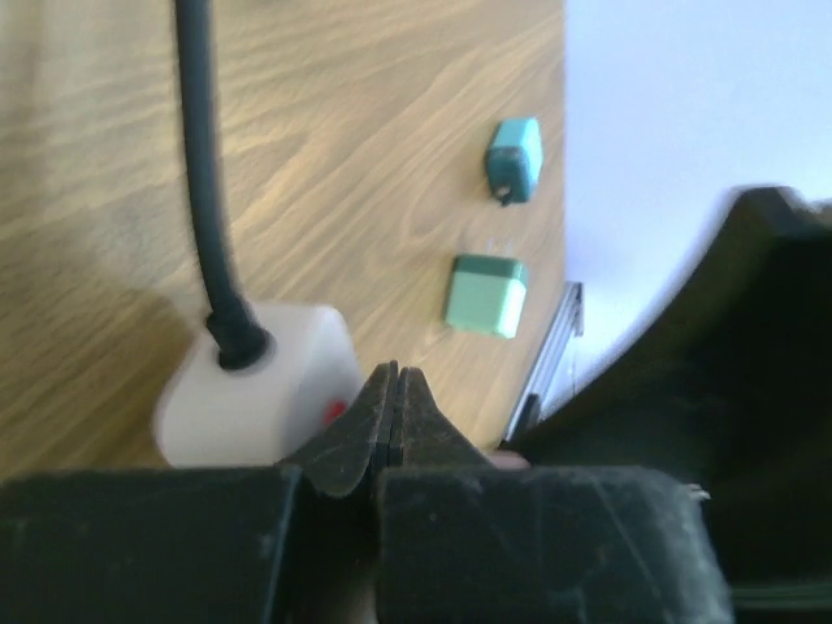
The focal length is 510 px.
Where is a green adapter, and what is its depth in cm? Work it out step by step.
Pixel: (489, 285)
Edges: (481, 332), (494, 256)
Span in pixels = sqrt((494 - 481)**2 + (332 - 256)**2) = 77 px
True span ~ 4.6 cm
Distance = focal length * true span / span in pixels = 510 * 4.6 / 77 = 30.5 cm
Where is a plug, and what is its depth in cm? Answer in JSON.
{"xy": [217, 416], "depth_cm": 10.5}
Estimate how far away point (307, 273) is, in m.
0.189
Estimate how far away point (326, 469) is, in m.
0.076
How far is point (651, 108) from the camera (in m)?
0.534
